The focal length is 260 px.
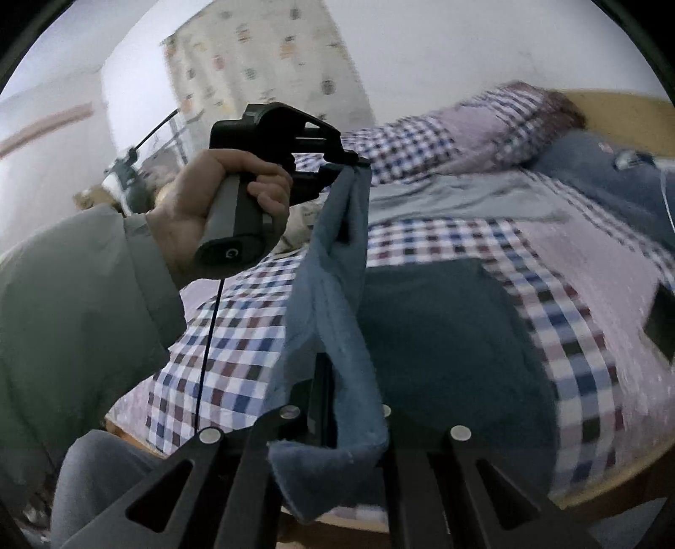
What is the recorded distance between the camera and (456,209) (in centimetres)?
56.5

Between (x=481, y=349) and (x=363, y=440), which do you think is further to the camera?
(x=481, y=349)

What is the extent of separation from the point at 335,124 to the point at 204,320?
127.5cm

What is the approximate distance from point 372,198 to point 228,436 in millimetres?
794

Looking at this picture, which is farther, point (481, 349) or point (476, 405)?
point (481, 349)

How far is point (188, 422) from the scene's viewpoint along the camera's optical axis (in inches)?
12.96

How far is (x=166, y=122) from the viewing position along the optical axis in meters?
1.225

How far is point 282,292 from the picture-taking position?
50.9 cm

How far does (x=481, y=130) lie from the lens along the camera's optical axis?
2.287ft

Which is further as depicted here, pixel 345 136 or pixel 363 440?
pixel 345 136

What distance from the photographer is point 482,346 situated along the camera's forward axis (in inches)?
9.45

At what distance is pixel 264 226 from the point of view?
6.26 inches

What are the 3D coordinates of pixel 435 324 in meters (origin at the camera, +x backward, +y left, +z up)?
(-0.289, -0.121, -0.038)

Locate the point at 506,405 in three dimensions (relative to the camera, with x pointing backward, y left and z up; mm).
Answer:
(-179, -156, -101)

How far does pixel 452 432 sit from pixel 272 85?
170.0cm

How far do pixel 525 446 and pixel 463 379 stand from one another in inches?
3.75

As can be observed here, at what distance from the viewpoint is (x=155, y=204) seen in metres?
1.338

